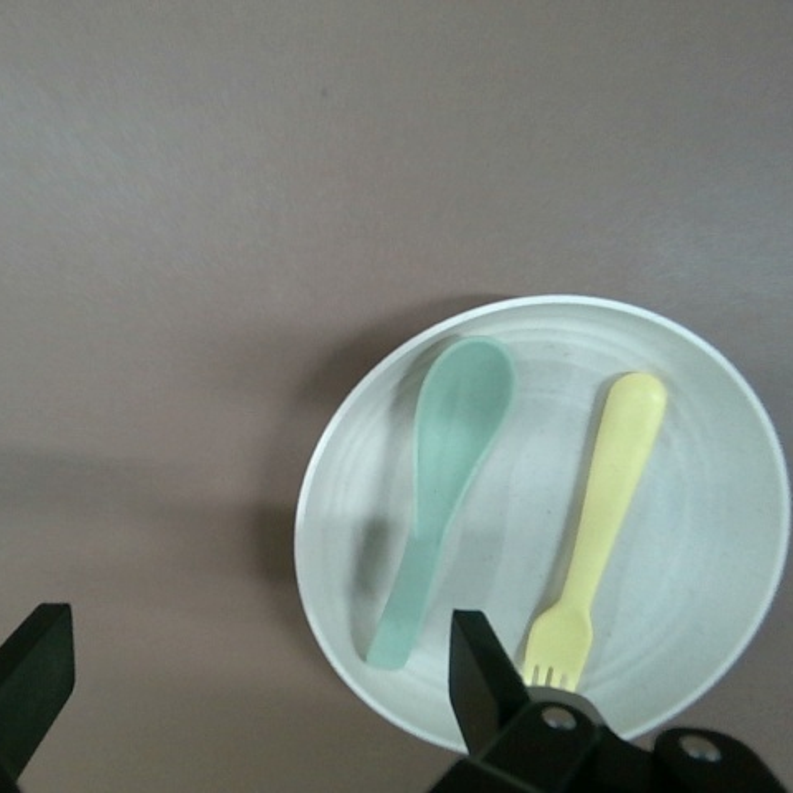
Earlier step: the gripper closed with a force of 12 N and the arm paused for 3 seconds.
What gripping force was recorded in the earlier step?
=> 12 N
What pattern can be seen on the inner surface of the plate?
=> It has faint concentric rings.
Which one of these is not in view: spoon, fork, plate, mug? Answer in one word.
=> Mug
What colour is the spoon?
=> Pale mint green
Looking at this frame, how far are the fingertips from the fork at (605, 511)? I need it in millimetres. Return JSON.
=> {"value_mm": 177}
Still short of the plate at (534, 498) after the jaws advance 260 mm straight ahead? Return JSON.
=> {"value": false}
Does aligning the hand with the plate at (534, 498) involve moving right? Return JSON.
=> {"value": true}
